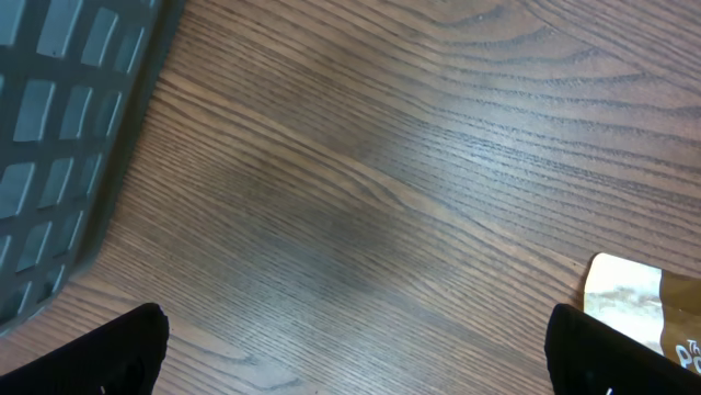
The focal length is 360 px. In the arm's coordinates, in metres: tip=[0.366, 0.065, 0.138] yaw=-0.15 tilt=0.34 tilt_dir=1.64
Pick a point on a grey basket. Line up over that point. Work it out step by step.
Grey basket: pixel (83, 47)
Spot straight below the gripper: (366, 220)
Offset right in the image ≈ -0.123 m
Offset up in the image ≈ 0.089 m
Image right, in the arm's axes = (cos(yaw), sin(yaw)) = (cos(-0.15), sin(-0.15)) = (0.989, -0.149)
Image up, in the arm's axes = (-sin(yaw), cos(yaw)) = (0.149, 0.989)
Move = offset right × image right + offset up × image up = -0.123 × (0.989, -0.149) + 0.089 × (0.149, 0.989) = (-0.108, 0.106) m
Target = tip + move = (0.366, 0.065) + (-0.108, 0.106) = (0.258, 0.171) m
Length of the move = √((-0.108)² + 0.106²) = 0.151 m
Lined up before moving (within 0.02 m)? 0.151 ≥ 0.02, so no
